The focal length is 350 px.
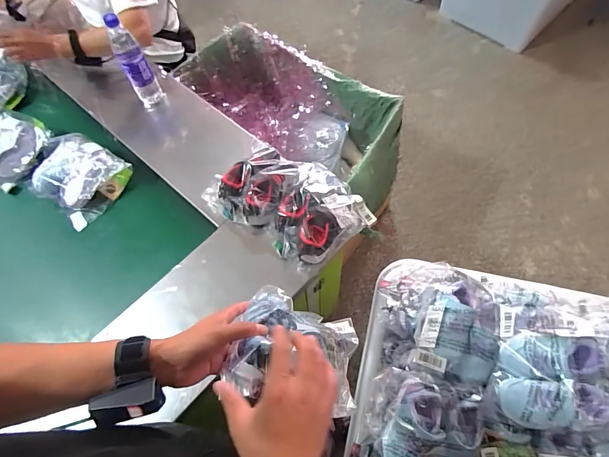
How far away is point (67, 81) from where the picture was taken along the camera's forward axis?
1.12 metres

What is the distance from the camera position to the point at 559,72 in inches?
79.26

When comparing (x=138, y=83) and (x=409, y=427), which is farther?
(x=138, y=83)

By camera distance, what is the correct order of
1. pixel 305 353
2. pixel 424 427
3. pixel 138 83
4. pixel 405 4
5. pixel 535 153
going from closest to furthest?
1. pixel 305 353
2. pixel 424 427
3. pixel 138 83
4. pixel 535 153
5. pixel 405 4

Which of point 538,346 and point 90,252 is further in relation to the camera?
point 90,252

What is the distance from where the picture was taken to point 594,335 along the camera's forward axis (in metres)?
0.52

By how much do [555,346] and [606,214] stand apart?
1.50 m

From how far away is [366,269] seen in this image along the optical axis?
1.53 metres

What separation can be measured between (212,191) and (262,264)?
0.23 meters

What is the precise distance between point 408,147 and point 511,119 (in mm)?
599

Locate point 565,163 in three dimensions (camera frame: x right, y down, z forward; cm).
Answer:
(133.0, -33.0, 174.0)

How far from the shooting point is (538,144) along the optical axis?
5.923 feet

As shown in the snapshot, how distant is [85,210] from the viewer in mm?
913

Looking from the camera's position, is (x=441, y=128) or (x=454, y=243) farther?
(x=441, y=128)

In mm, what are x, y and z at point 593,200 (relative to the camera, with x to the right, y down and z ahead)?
(1377, -133, 1615)

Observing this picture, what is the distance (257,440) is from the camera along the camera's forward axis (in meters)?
0.34

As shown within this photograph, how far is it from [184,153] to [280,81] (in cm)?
53.0

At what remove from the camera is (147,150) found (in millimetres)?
1117

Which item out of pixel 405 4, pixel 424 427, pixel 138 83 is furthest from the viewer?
pixel 405 4

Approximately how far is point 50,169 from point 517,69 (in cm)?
233.5

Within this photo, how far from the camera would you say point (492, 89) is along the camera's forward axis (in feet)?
6.51

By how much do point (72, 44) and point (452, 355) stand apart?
121.8 cm

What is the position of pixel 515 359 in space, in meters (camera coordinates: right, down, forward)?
(0.341, 0.212, 0.546)
